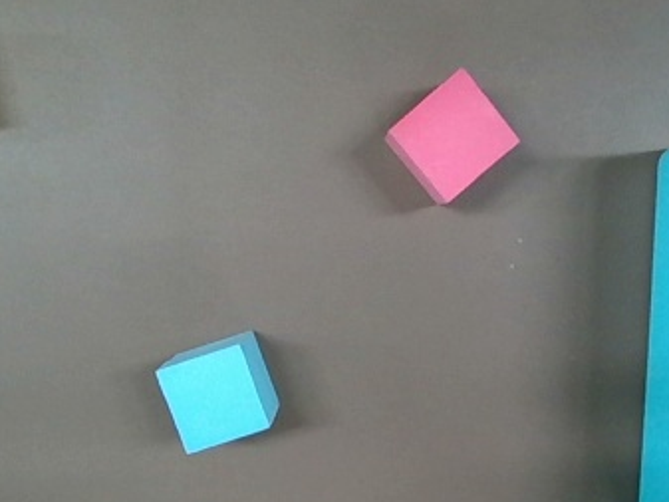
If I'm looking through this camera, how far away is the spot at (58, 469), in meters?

0.56 m

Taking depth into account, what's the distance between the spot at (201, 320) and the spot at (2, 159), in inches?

7 in

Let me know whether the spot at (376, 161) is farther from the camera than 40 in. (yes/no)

no

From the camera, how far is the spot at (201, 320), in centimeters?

55 cm

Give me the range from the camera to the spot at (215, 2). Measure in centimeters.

54 cm

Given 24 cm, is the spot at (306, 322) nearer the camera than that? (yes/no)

no

